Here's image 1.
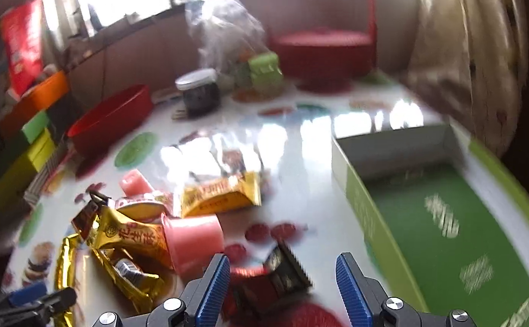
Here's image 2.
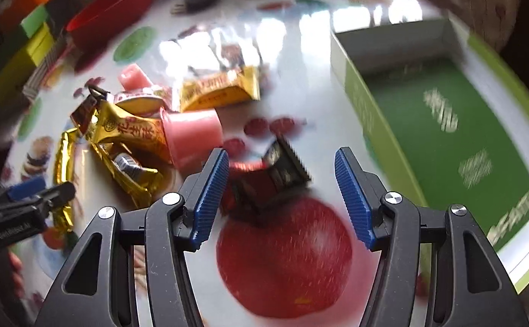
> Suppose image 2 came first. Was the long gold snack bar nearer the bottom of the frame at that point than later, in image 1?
no
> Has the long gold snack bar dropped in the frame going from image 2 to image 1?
yes
